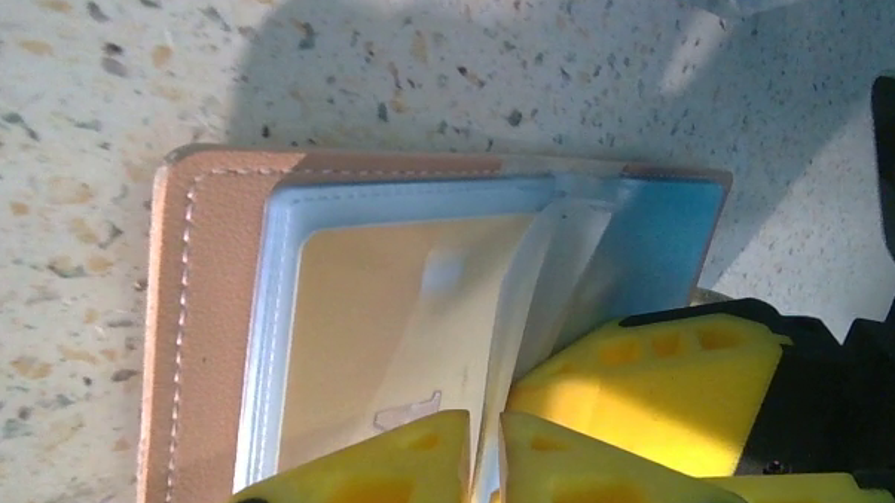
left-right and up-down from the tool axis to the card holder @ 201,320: left 4.0 centimeters / up 2.4 centimeters
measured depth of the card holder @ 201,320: 8.2 centimeters
